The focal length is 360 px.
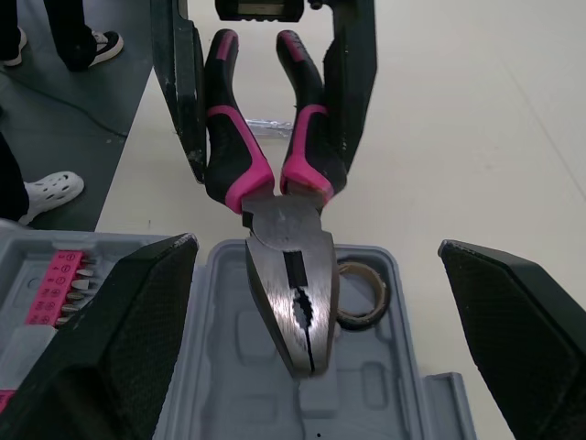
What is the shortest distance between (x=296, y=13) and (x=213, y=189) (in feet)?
0.308

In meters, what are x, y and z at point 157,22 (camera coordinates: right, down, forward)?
(-0.044, -0.065, 0.114)

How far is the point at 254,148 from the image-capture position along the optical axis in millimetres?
124

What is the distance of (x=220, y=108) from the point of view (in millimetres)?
135

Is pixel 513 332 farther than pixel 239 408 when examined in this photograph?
No

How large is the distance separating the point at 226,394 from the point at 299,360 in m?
0.117

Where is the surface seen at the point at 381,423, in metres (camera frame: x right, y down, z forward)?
(0.045, 0.103, 0.182)

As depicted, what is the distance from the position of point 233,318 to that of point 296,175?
0.391 feet

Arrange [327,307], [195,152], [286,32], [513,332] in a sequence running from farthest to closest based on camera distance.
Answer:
1. [286,32]
2. [195,152]
3. [327,307]
4. [513,332]

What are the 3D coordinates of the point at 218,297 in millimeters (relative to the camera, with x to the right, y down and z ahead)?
(-45, 45, 214)

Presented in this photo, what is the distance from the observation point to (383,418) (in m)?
0.184

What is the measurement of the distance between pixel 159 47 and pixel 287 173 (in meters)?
0.057

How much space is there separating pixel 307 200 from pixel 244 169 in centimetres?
2.3

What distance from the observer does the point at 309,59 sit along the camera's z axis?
0.164 meters

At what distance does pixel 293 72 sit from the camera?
162 mm

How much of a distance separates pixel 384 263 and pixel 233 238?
0.335ft

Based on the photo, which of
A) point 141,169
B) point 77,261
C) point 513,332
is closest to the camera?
point 513,332

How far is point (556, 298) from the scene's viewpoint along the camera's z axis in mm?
65

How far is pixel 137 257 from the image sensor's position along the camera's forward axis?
77mm

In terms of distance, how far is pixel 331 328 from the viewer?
96mm

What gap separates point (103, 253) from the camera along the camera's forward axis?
0.224 metres

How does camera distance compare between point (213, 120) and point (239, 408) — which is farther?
point (239, 408)

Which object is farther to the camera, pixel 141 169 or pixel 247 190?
pixel 141 169
